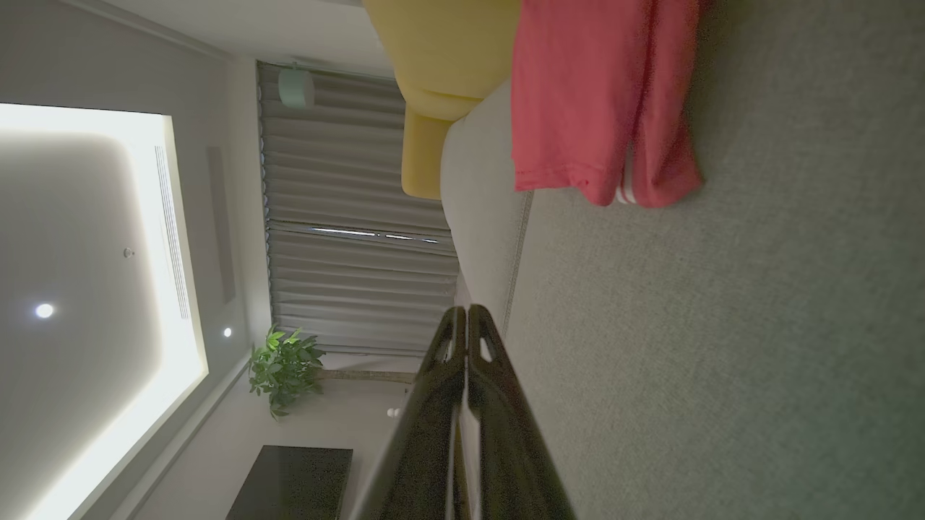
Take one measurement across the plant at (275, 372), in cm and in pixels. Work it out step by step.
Physical span ≈ 69.5 cm
Edges: (250, 390), (315, 346)
Span in the image = √((315 − 250)² + (390 − 346)²) = 78 px
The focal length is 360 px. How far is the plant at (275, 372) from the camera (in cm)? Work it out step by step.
Distance = focal length × physical span ÷ span in the image = 360 × 69.5 ÷ 78 = 320.8 cm
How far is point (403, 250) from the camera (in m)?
3.824
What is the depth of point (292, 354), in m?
3.298
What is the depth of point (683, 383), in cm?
15.2
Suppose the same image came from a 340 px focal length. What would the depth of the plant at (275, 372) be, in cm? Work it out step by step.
Distance = focal length × physical span ÷ span in the image = 340 × 69.5 ÷ 78 = 302.9 cm
